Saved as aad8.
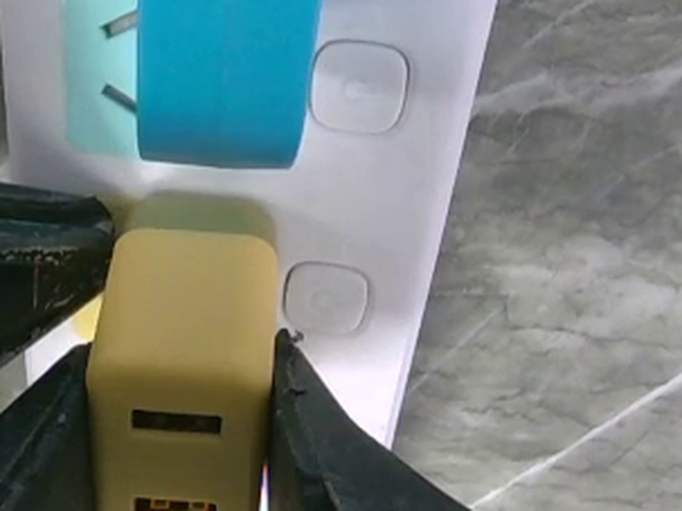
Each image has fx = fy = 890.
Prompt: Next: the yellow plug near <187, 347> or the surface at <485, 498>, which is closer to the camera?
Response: yellow plug near <187, 347>

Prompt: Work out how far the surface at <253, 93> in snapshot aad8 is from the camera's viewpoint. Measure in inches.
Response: 4.4

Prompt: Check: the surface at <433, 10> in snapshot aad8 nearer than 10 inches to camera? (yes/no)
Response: Yes.

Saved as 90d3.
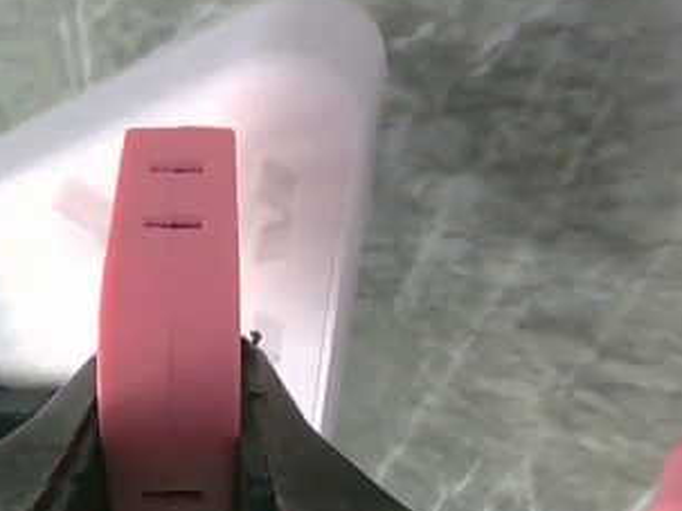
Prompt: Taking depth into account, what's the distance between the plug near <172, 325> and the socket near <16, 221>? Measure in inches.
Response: 3.5

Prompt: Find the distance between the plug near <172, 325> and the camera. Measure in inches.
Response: 4.2

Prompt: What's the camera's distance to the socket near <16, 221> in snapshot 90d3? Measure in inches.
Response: 7.1

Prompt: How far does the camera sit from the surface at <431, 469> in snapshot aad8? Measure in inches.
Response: 9.1

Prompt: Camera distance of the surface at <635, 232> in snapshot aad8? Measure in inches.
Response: 7.5

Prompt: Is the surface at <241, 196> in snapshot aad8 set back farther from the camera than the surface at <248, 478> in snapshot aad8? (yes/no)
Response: Yes.

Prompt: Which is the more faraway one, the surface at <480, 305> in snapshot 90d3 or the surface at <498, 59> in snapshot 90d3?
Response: surface at <480, 305> in snapshot 90d3

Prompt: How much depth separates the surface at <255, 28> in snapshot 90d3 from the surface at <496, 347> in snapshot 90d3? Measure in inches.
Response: 6.4

